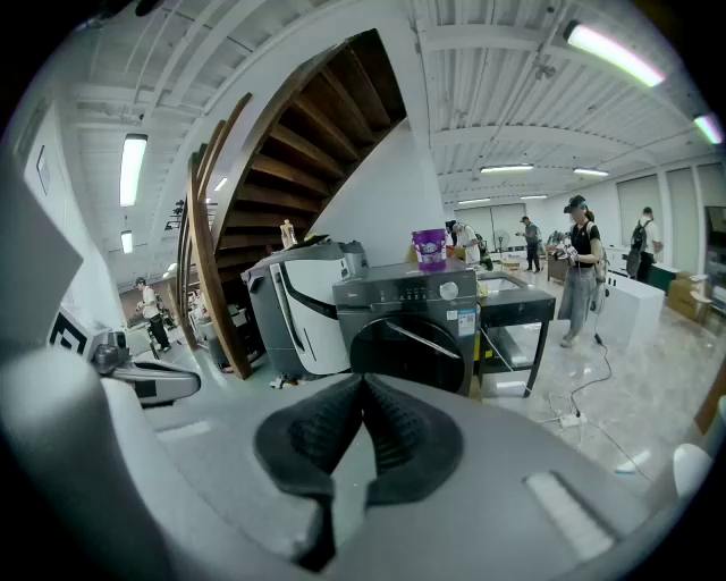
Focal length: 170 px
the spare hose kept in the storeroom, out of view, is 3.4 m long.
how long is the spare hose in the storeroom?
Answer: the spare hose is 3.4 m long.
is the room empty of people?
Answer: no, there are several people around the room.
The surface at 365,232 and the surface at 225,396: which one is nearer to the camera?
Answer: the surface at 225,396
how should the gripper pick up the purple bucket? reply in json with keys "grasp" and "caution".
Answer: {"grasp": "pinch the rim or side wall with the two jaws and lift straight up", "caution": "keep it upright in case there's something inside, and don't squeeze too hard"}
depth of the surface at 398,208
Answer: 1.9 metres
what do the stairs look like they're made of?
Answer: the stairs look like they're made of dark brown wood.
What's the camera depth reading for the black table @ 516,310?
Answer: 0.8 metres
